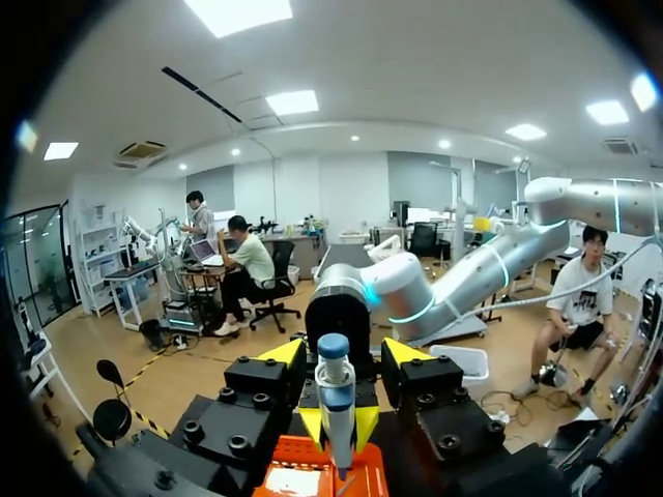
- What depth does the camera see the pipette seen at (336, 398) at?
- 0.11 metres
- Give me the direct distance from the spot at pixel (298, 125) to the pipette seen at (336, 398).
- 3.60 metres
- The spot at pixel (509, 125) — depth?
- 2.22 metres
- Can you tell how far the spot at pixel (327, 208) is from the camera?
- 4.84 metres
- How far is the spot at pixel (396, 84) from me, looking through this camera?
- 1.83 metres
